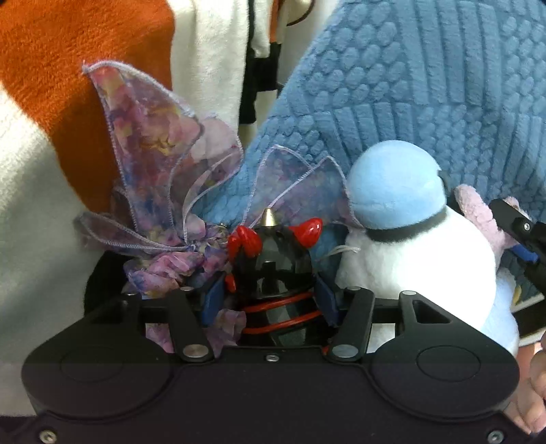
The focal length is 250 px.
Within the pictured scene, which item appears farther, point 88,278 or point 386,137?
point 386,137

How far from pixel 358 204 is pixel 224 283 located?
8.7 cm

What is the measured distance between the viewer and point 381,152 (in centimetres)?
13.3

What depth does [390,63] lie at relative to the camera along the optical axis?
114 mm

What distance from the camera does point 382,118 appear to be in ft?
0.454

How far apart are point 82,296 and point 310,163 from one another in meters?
0.166

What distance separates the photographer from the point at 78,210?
9.3cm

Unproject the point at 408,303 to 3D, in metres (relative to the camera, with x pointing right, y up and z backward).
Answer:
(0.052, -0.030, -0.084)

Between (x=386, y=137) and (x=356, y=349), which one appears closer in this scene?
(x=356, y=349)

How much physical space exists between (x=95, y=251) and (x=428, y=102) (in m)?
0.211

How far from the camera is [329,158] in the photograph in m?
0.161

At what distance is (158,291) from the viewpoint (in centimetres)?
12.9

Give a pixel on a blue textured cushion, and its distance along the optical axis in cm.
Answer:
[426, 102], 12.3 cm

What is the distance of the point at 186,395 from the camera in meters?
0.045

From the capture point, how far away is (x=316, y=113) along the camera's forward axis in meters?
0.149

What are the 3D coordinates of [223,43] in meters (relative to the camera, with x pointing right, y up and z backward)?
(-0.036, 0.128, -0.141)

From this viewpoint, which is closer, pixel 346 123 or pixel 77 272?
pixel 77 272

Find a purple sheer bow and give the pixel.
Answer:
(160,191)

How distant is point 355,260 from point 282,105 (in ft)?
0.364

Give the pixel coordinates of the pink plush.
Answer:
[478,218]
